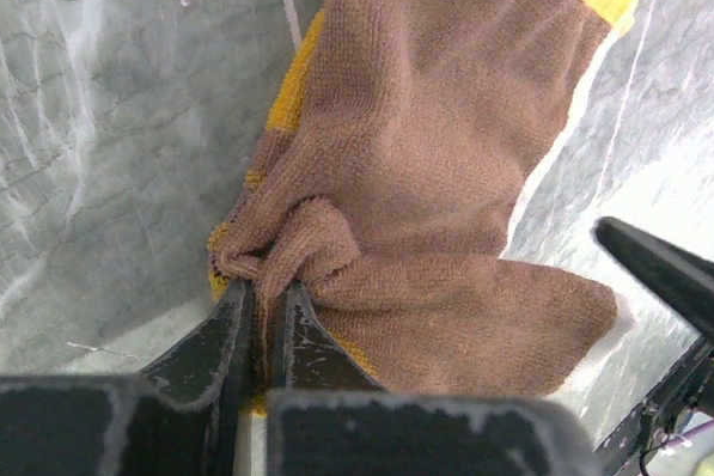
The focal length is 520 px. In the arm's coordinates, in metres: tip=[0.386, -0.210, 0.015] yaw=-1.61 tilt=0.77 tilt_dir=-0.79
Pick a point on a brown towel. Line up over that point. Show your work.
Brown towel: pixel (462, 25)
Spot straight below the gripper: (250, 269)
Gap right in the picture: about 0.058 m
Gap up in the picture: about 0.071 m
Picture right, in the arm's axes = (cos(yaw), sin(yaw)) = (cos(-1.61), sin(-1.61)) = (-0.039, -0.999)
Picture up, in the arm's axes = (-sin(yaw), cos(yaw)) = (0.999, -0.039)
Move = gap right * picture right + gap up * picture up = 0.058 * (-0.039, -0.999) + 0.071 * (0.999, -0.039) = (0.069, -0.061) m
New position = tip + move = (0.386, -0.210) + (0.069, -0.061) = (0.455, -0.271) m
Length of the move = sqrt(0.069^2 + (-0.061)^2) = 0.092 m
Already lined up (within 0.02 m)? 0.092 >= 0.02, so no
